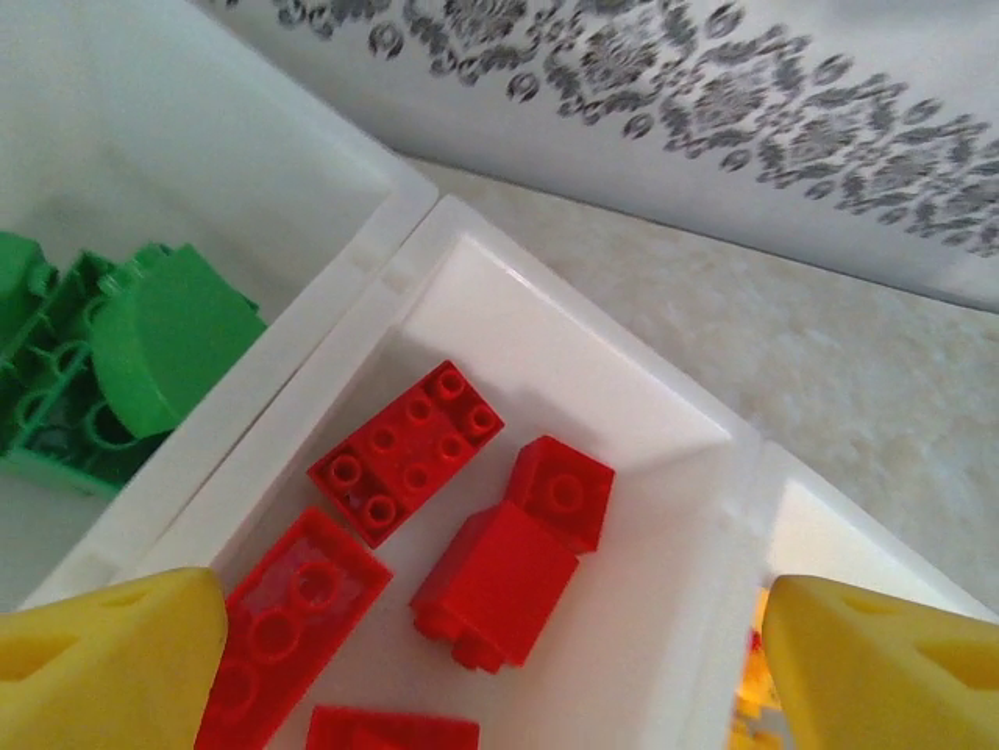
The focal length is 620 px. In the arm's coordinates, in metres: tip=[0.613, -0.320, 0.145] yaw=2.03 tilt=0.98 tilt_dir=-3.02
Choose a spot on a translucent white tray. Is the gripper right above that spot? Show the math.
Translucent white tray: at (312, 391)
Going straight down, the gripper lands at: (343, 635)
Error right in the image ≈ -0.025 m
Error up in the image ≈ 0.047 m
Image right, in the arm's axes = (cos(yaw), sin(yaw)) = (cos(2.03), sin(2.03)) = (-0.443, 0.896)
Image up, in the arm's axes = (-sin(yaw), cos(yaw)) = (-0.896, -0.443)
Move = error right · image right + error up · image up = -0.025 · (-0.443, 0.896) + 0.047 · (-0.896, -0.443) = (-0.031, -0.043) m
Target = tip + move = (0.613, -0.320) + (-0.031, -0.043) = (0.582, -0.363) m
Distance to move = √((-0.031)² + (-0.043)²) = 0.053 m
Lined up (within 0.02 m)? 0.053 ≥ 0.02, so no
